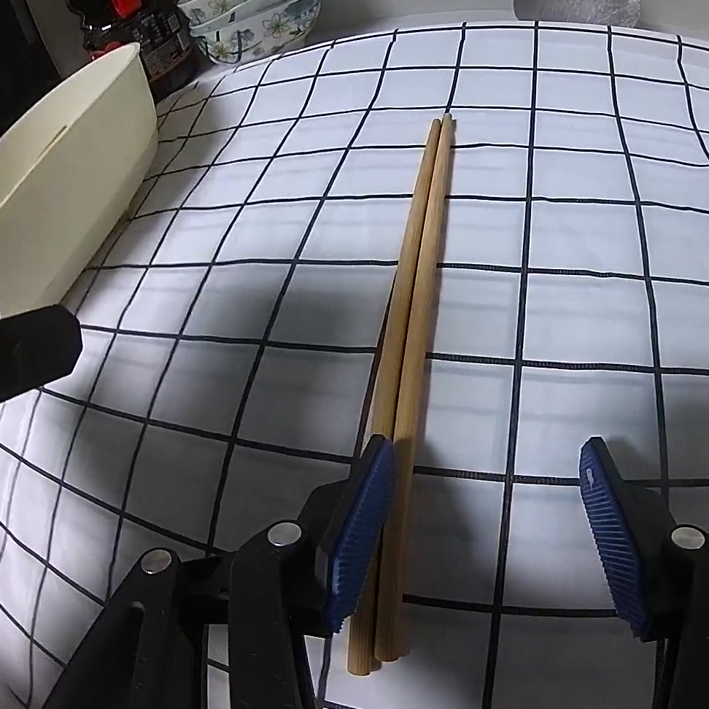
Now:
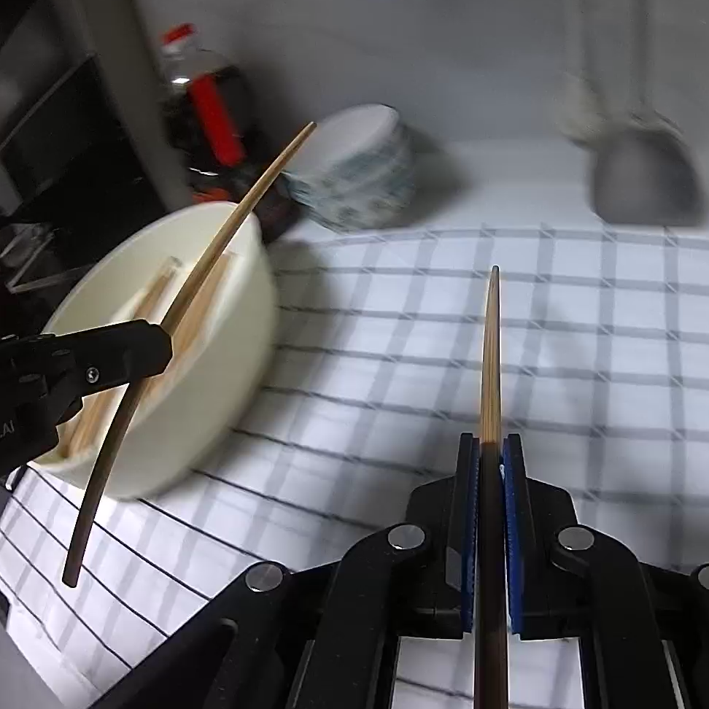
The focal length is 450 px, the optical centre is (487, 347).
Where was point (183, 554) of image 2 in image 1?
[32, 428]
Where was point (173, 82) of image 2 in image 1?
out of view
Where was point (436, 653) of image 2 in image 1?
hidden
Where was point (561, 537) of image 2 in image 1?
on the gripper
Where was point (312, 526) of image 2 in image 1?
[160, 355]
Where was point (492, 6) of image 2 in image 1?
out of view
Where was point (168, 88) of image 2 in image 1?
out of view
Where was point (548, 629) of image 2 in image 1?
on the gripper
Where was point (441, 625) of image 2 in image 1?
on the gripper
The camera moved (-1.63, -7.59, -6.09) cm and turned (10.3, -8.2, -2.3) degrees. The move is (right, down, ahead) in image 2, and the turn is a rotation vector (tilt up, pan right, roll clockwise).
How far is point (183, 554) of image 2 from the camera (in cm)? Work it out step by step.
In image 1: (32, 428)
Lens distortion: too large to triangulate
Depth ≈ 21.9 cm
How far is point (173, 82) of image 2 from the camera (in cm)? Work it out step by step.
In image 1: out of view, so can't triangulate
Depth ≈ 29.8 cm
